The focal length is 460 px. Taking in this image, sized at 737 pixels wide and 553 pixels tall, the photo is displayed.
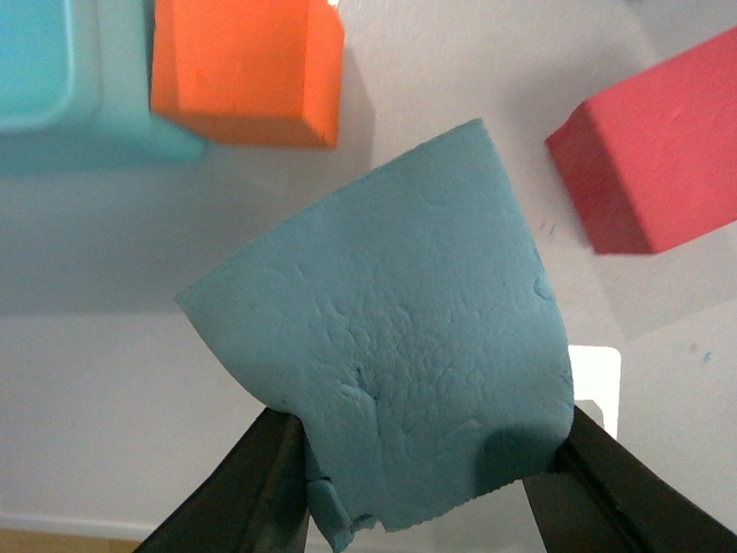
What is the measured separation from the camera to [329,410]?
0.262 ft

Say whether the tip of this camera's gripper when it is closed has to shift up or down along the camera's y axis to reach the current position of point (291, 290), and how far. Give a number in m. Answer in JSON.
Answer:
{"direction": "up", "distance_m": 0.020}

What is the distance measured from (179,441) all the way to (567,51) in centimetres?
28.2

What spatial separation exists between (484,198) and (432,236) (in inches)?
0.41

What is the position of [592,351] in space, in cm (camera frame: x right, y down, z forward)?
(10.9, 3.4, 22.3)

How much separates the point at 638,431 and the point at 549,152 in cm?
14.2

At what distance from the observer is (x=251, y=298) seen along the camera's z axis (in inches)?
3.14

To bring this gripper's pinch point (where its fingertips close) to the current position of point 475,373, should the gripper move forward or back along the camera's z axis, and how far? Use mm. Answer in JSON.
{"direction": "back", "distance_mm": 24}

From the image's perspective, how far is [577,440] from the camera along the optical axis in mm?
74

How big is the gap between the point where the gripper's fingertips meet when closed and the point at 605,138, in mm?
118

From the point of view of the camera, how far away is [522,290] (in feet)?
0.25

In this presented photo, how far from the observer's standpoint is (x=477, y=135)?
0.07 m

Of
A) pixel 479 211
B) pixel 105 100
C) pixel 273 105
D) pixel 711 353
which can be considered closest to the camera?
pixel 479 211

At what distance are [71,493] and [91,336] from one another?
9.1 centimetres

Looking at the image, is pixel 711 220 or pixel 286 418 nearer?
pixel 286 418

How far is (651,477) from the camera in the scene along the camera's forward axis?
6.7cm

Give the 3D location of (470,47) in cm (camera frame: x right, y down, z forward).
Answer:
(5.0, -11.5, 22.3)

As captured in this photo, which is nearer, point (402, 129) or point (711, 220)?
point (711, 220)

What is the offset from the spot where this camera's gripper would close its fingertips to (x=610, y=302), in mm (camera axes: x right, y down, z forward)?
(108, -12, 119)

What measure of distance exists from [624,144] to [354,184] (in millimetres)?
127

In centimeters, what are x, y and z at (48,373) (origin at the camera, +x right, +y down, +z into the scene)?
(-18.2, 5.2, 25.9)

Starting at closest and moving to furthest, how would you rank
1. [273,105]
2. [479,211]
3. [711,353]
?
[479,211] < [273,105] < [711,353]

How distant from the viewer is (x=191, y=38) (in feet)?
0.58

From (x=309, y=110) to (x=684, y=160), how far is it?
13.7cm

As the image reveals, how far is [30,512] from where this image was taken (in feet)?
0.86

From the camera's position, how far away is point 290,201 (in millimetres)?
236
